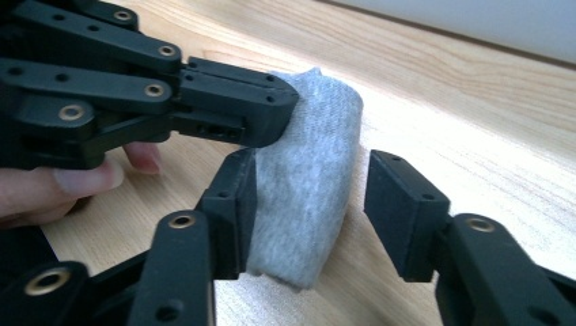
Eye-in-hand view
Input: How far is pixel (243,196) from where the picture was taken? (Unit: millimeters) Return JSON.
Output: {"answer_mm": 75}
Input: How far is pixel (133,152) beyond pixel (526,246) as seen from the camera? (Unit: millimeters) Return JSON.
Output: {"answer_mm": 27}
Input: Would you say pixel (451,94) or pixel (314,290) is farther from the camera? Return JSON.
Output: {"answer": "pixel (451,94)"}
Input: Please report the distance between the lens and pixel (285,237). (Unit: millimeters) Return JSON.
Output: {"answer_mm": 92}
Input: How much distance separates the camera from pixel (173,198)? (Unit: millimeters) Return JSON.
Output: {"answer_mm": 147}
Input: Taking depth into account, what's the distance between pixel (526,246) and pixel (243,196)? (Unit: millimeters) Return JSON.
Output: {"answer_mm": 100}
